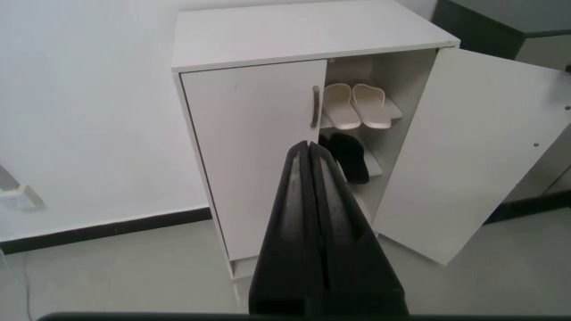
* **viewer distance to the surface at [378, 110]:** 0.636 meters.
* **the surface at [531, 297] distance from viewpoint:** 0.898 meters.
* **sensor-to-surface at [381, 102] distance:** 0.654 meters.
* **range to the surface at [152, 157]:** 0.799 meters.
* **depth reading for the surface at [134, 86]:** 0.651 meters.
